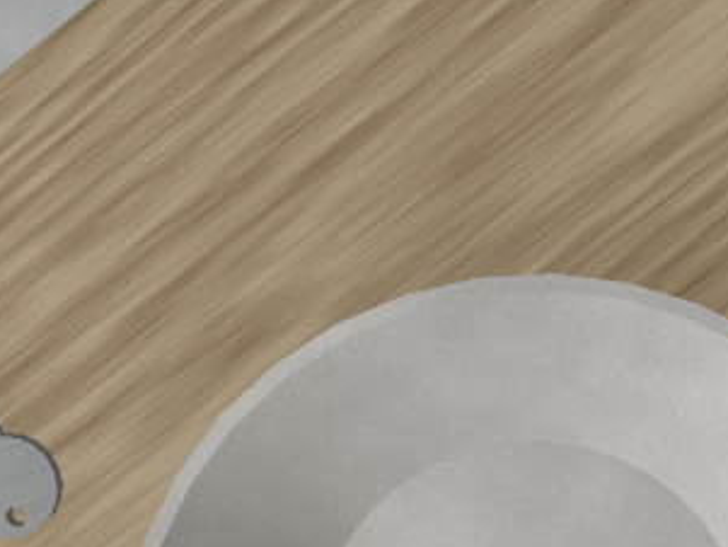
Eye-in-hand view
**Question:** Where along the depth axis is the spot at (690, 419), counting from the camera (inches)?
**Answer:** about 8.7 inches

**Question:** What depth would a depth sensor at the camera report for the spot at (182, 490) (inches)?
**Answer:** about 8.6 inches

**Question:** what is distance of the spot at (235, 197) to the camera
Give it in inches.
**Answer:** about 9.3 inches

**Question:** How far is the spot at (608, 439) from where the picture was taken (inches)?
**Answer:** about 9.0 inches

